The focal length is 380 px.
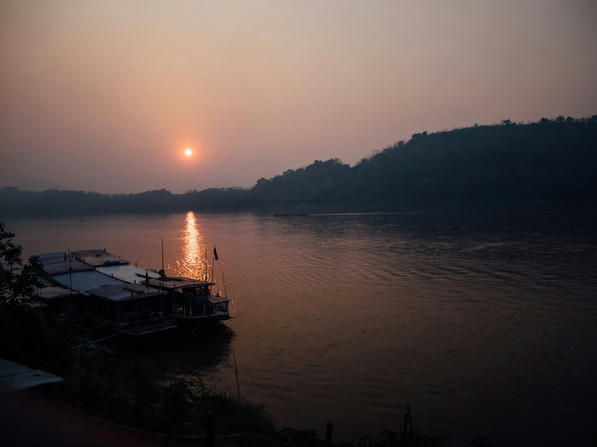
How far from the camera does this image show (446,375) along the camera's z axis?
608 inches

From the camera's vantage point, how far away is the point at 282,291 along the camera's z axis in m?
29.7

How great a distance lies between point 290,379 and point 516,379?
8.96 metres

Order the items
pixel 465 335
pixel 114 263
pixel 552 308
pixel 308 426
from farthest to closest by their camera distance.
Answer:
pixel 114 263
pixel 552 308
pixel 465 335
pixel 308 426

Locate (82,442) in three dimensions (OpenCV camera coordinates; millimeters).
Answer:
(-4022, 4088, 7134)

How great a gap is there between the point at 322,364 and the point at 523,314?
13.3 m

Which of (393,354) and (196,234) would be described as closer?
(393,354)

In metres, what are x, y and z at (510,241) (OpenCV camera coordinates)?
(27.95, 2.39, 49.98)

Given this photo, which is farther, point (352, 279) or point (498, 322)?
point (352, 279)

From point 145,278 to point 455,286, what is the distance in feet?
73.7

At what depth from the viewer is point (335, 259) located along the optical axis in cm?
4187

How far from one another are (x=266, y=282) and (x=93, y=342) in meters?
16.4

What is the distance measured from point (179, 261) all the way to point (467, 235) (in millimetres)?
41579

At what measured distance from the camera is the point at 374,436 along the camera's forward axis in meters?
11.8

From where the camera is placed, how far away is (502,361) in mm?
16551

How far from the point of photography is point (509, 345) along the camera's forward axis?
18149 millimetres

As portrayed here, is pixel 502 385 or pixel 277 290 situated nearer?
pixel 502 385

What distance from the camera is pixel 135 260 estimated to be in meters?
45.8

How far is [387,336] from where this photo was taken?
19.9 meters

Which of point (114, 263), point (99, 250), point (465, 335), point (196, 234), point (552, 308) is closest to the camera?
point (465, 335)

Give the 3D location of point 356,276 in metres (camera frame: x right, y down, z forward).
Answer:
(5.14, 4.73, 33.92)

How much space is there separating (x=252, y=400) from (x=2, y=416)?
893 cm

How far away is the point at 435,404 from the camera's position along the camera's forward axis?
13.4 metres
